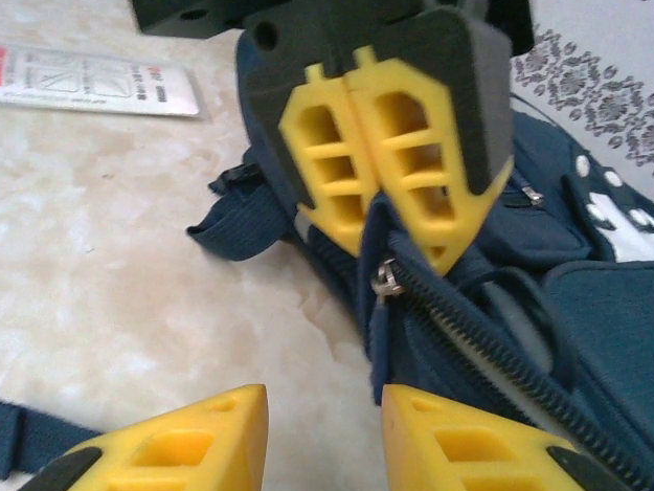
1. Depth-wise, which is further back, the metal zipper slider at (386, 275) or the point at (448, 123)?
the metal zipper slider at (386, 275)
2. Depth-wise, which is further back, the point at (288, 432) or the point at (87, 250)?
the point at (87, 250)
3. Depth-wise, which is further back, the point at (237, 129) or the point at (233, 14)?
the point at (237, 129)
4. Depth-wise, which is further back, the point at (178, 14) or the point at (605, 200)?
the point at (605, 200)
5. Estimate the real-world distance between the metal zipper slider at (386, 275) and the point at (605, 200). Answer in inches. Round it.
10 inches
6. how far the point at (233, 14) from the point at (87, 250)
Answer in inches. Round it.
6 inches
